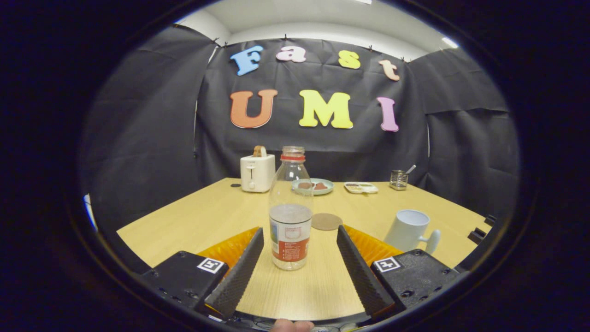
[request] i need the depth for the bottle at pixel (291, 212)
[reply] 0.185 meters
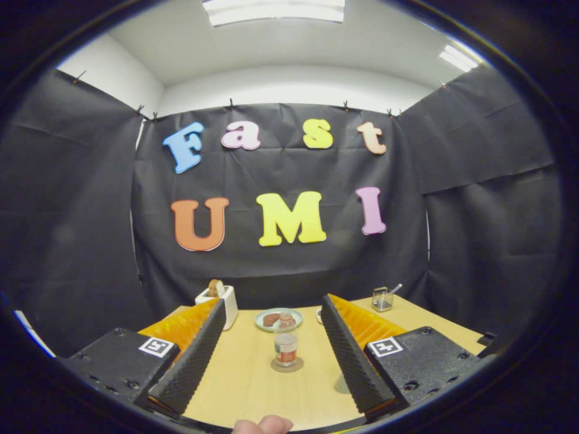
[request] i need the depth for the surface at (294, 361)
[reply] 0.403 meters
